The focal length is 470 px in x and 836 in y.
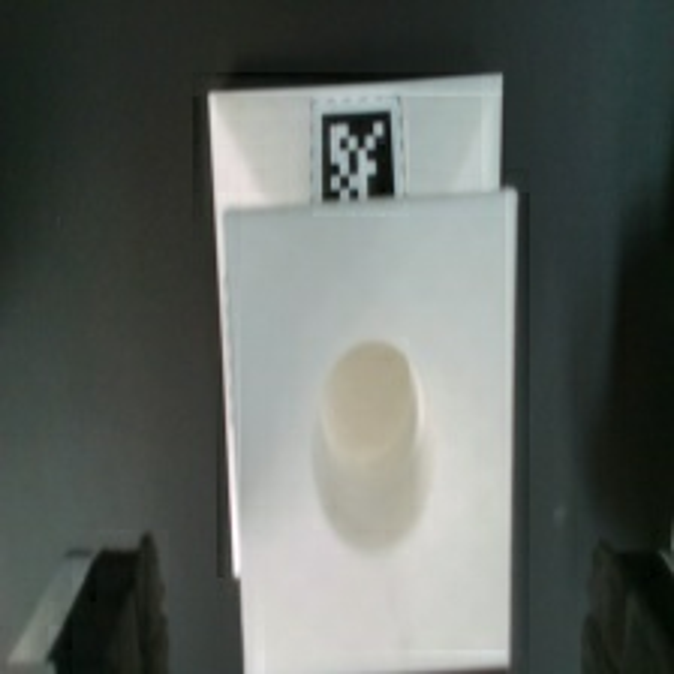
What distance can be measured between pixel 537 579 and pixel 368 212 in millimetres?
119

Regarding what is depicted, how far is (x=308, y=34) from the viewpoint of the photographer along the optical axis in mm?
147

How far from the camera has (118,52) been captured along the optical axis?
14.7 cm

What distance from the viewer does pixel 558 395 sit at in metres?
0.162

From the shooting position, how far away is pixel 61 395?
0.159 meters

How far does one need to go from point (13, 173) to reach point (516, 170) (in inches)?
6.29

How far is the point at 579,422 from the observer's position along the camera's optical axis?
0.538ft

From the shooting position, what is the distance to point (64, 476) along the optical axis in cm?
16.2

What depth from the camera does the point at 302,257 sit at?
92 mm

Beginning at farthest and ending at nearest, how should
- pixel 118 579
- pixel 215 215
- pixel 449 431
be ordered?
pixel 215 215 → pixel 449 431 → pixel 118 579

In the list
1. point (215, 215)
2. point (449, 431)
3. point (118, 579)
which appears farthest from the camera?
point (215, 215)

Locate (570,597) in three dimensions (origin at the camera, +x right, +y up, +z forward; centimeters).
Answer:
(8.2, -5.4, 17.1)

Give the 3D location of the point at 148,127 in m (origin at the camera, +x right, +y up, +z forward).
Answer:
(-0.060, 0.036, 0.149)

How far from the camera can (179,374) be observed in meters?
0.159

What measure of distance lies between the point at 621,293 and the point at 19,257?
19.7 cm

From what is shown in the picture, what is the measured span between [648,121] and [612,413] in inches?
2.17

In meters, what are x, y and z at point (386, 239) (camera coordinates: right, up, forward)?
(0.009, 0.010, 0.092)

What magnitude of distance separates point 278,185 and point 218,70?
0.027 m

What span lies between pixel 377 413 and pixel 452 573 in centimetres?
2.9

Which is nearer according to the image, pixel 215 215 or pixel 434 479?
pixel 434 479

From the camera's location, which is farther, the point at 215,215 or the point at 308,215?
the point at 215,215

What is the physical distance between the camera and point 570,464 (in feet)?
0.543
